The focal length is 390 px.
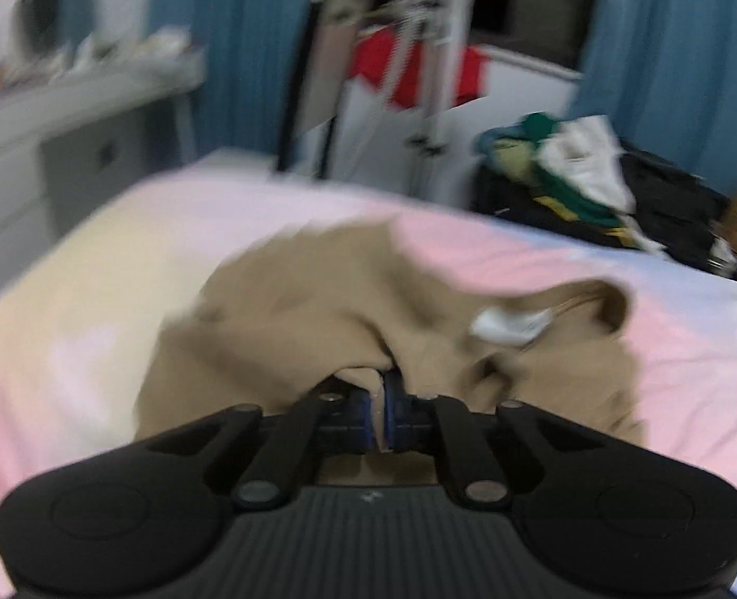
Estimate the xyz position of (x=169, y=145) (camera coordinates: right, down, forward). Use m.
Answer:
(-1.004, -0.767, 1.665)

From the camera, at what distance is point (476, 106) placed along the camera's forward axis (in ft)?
4.407

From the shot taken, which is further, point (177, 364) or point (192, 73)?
point (192, 73)

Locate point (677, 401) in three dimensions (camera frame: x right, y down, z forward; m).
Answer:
(0.259, 0.089, 0.242)

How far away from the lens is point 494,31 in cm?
132.8

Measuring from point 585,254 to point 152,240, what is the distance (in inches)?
17.68

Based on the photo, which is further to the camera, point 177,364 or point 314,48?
point 314,48

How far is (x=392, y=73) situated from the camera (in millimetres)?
876

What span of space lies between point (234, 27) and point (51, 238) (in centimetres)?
115.5

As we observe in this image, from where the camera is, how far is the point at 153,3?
1.226 m

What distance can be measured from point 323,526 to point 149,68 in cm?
158.6

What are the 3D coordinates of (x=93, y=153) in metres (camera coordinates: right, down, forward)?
(-1.258, -0.650, 1.352)

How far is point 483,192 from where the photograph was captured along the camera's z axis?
1.154 m

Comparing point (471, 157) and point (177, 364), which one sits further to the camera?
point (471, 157)

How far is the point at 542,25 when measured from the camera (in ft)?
3.887

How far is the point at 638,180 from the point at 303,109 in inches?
36.80

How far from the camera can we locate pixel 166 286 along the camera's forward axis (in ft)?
0.920

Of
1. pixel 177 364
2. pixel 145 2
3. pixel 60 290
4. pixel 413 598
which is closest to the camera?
pixel 413 598

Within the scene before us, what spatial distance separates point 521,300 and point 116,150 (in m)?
1.950

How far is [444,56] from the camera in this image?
80.5 centimetres

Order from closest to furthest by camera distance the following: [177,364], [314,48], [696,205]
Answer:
[177,364] → [314,48] → [696,205]

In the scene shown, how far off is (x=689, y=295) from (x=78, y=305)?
62.7cm

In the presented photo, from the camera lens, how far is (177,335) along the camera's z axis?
15.6cm
